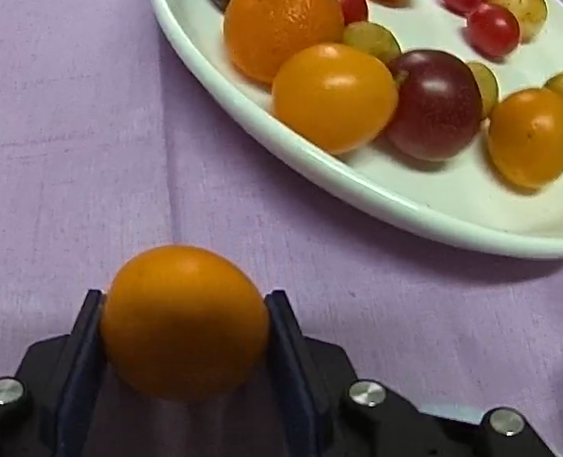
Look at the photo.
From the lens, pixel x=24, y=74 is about 158 millimetres away.
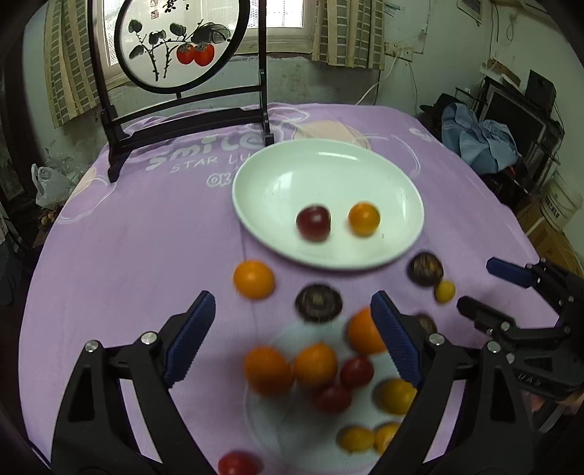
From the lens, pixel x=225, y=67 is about 764 millimetres away.
